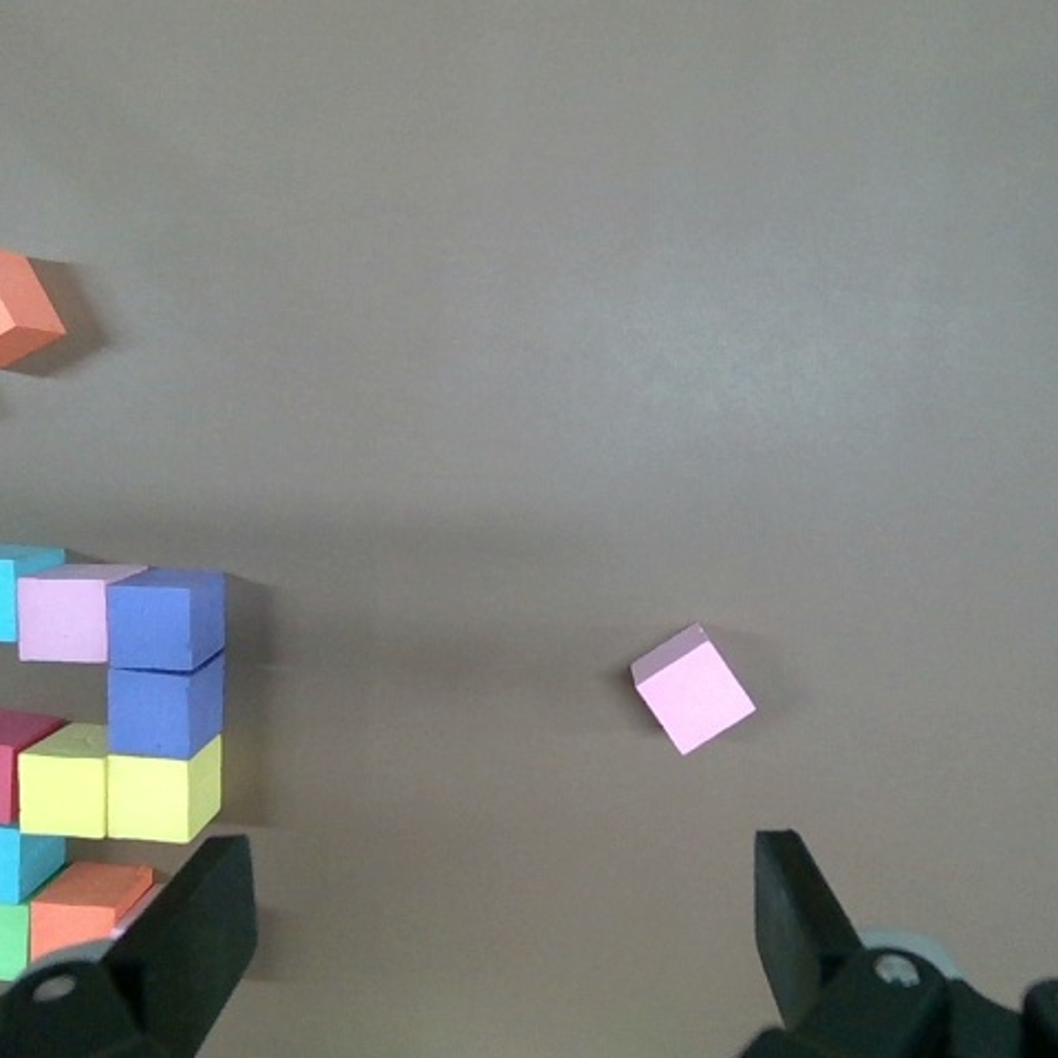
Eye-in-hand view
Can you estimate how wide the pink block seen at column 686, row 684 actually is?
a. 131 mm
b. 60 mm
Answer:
b.
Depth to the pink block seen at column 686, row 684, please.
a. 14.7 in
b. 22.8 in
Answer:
b.
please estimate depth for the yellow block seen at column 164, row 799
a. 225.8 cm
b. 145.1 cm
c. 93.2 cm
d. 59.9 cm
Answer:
d.
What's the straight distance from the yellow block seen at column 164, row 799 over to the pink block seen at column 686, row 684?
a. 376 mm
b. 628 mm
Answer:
a.
